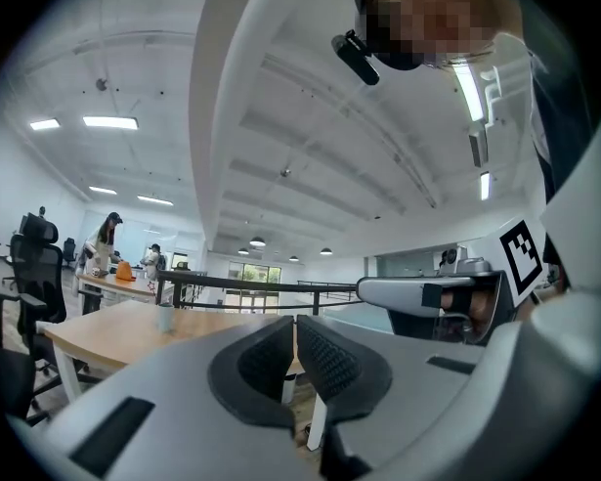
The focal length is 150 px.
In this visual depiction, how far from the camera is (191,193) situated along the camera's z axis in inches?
199.75

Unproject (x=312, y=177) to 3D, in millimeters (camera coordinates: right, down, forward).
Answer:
(371, -1967, 4376)

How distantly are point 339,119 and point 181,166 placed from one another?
15.398ft

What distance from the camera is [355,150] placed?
3172 mm

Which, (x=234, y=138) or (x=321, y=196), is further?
(x=321, y=196)

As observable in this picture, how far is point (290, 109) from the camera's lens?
2267mm

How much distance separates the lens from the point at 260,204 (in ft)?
18.816

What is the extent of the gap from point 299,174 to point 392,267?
22.887 ft

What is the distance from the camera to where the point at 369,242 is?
7.106 metres

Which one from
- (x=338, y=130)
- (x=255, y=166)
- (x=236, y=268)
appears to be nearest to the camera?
(x=338, y=130)

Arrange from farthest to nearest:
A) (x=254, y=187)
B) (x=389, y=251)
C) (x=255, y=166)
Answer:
(x=389, y=251)
(x=254, y=187)
(x=255, y=166)

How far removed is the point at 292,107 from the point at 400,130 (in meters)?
2.191

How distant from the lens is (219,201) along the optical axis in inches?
213.49

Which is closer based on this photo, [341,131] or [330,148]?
[341,131]

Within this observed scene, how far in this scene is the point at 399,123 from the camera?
2.118 meters

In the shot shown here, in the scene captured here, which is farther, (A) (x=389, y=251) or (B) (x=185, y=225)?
(A) (x=389, y=251)

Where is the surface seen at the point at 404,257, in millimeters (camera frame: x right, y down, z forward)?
(5600, 929, 7058)

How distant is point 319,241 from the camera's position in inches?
355.00

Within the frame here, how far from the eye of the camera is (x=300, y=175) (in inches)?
169.90

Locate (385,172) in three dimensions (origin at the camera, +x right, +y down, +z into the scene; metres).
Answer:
(2.512, -1.996, 3.793)

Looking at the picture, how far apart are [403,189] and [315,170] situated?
125.23 inches

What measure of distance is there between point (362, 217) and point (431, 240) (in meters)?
3.200

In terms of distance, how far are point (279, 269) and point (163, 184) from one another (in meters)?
7.099
